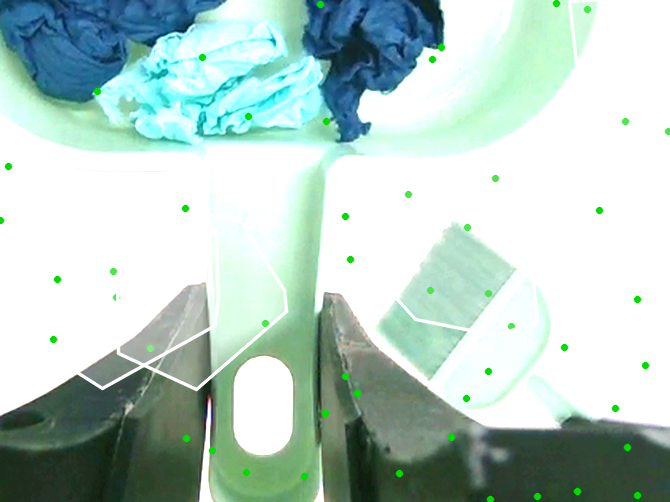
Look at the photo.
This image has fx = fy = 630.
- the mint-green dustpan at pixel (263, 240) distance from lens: 12.9 cm
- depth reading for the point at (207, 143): 12.8 cm
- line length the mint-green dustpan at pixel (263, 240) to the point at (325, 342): 2.8 cm
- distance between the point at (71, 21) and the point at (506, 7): 10.0 cm
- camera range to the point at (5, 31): 12.8 cm
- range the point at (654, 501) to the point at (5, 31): 14.2 cm
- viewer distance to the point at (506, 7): 15.0 cm
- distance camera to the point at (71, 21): 12.9 cm
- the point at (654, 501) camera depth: 3.3 cm
